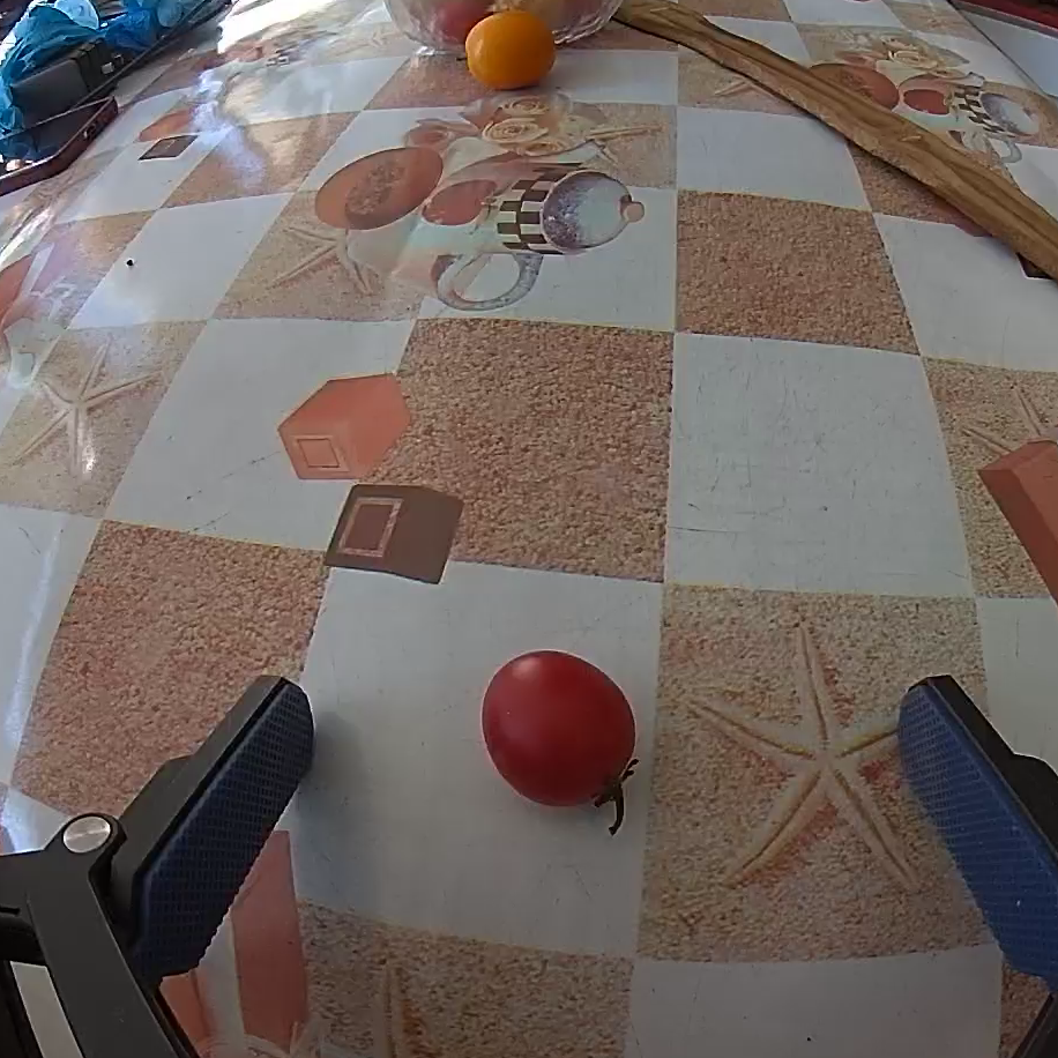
the red fruit at (552, 717) width	23 mm
closest between the red fruit at (552, 717) and the orange at (508, 50)	The red fruit
distance the orange at (508, 50) to the red fruit at (552, 717)	243 mm
